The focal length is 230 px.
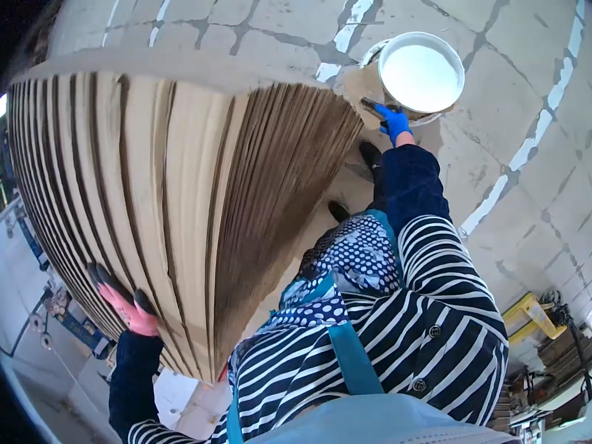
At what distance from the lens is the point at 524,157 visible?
0.667 metres

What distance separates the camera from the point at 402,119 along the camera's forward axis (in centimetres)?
49.4

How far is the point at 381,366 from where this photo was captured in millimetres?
162

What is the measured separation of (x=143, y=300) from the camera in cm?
28.8

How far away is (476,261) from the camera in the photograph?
3.668 feet

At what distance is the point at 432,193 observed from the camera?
33.7cm

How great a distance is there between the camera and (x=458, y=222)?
3.401 feet

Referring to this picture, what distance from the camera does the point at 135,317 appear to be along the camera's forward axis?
28.5cm

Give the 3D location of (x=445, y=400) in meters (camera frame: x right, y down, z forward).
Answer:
(0.116, 0.146, 0.110)

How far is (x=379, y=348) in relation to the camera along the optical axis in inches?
7.16

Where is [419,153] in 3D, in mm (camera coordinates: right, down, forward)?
(233, -134, 376)
